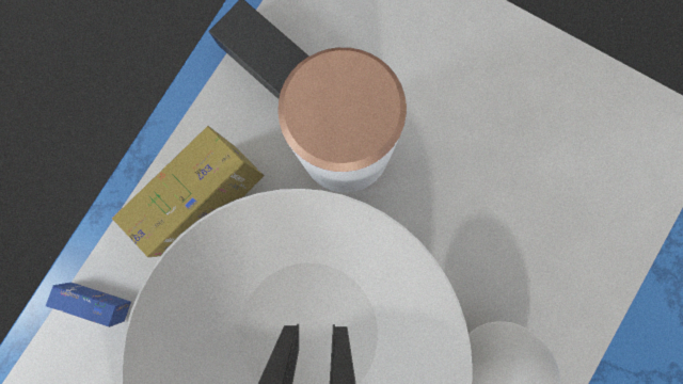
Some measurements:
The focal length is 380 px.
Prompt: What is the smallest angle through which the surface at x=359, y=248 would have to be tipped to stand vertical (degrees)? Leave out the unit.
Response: 52

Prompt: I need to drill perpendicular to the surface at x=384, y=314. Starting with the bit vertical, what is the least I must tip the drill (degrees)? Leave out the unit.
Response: 30

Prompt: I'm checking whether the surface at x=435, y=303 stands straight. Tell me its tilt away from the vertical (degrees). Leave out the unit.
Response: 27

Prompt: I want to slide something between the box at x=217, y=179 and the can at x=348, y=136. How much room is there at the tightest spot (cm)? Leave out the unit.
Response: 3.5

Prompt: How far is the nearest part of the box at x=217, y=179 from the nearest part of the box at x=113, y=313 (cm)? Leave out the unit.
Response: 5.8

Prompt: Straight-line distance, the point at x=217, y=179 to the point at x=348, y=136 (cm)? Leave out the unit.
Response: 10.5

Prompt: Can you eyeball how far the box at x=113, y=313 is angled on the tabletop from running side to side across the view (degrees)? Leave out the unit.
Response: 17

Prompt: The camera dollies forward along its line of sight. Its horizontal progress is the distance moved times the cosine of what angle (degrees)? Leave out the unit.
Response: 83

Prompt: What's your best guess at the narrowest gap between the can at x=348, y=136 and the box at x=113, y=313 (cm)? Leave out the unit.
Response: 18.0

